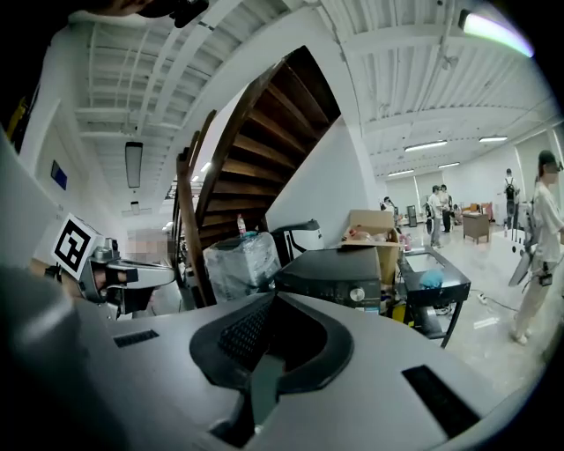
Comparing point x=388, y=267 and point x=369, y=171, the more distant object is point x=369, y=171.
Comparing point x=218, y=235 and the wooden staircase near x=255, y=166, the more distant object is point x=218, y=235.
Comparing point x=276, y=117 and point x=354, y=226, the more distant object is point x=354, y=226.
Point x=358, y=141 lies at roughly 175 cm from the camera.
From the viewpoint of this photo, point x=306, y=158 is 186 cm away.
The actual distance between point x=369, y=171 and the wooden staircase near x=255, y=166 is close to 190 cm.
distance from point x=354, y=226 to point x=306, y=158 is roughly 121 cm
